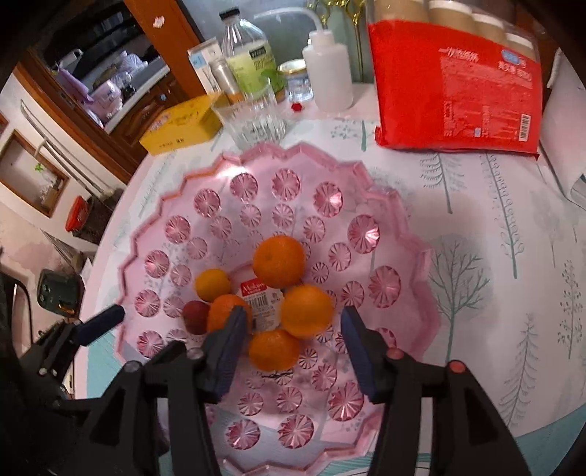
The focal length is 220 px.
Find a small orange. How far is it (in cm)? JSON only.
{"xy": [279, 258], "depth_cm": 17.8}
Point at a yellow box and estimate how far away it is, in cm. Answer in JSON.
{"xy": [190, 123], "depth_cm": 29.8}
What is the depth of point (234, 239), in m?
0.227
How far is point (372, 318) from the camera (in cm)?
14.7
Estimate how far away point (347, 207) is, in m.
0.172
